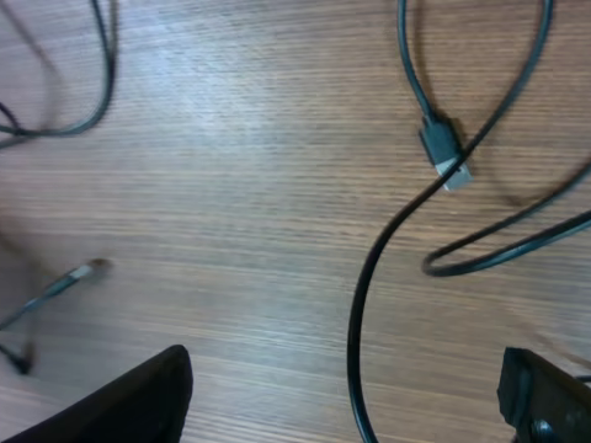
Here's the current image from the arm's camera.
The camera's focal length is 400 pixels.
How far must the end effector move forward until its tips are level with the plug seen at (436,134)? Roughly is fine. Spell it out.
ten centimetres
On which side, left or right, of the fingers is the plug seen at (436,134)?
right
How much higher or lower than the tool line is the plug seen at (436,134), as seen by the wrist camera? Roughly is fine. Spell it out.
three centimetres up
